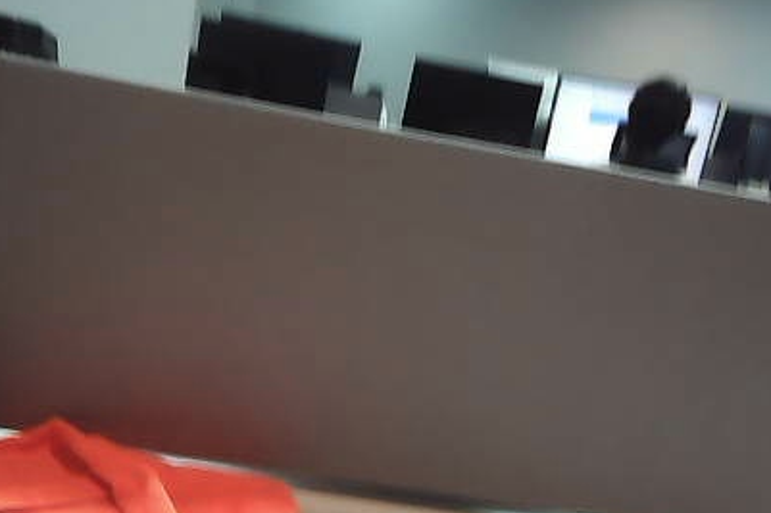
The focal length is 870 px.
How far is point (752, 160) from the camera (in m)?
2.964
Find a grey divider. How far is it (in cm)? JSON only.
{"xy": [285, 308], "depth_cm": 74.7}
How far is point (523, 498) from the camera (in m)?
0.818
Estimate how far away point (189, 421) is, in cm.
78.5
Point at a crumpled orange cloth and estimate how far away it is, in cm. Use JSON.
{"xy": [122, 488], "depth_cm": 72.0}
